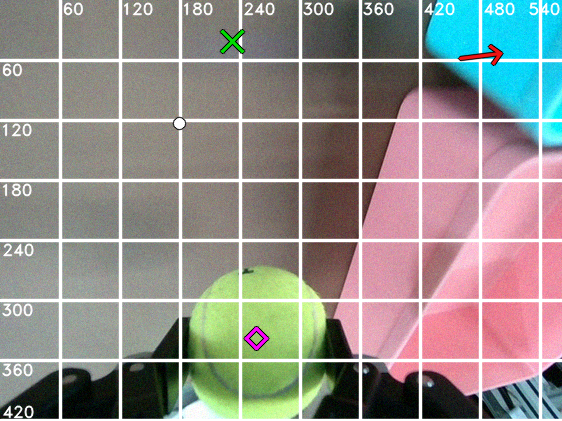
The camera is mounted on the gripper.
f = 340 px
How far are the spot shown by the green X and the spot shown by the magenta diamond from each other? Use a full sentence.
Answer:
The actual distance between the spot shown by the green X and the spot shown by the magenta diamond is close to 13.5 cm.
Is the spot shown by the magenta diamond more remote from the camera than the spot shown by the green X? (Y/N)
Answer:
N.
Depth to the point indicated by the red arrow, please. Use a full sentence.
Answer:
The z-distance from the camera to the point indicated by the red arrow is 14.2 cm.
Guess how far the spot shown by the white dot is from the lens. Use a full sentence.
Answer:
The distance between the camera and the spot shown by the white dot comes out to 18.4 cm.
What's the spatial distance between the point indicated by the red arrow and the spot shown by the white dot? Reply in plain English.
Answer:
Straight-line distance, the point indicated by the red arrow to the spot shown by the white dot: 15.5 cm.
